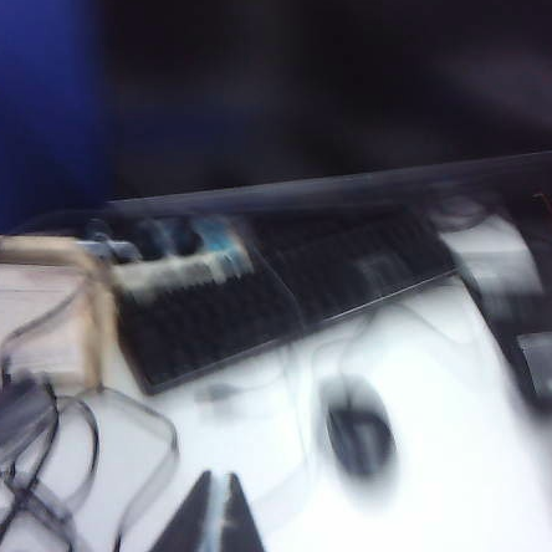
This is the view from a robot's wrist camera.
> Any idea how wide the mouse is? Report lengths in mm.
63 millimeters
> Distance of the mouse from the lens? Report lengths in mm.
544 millimeters
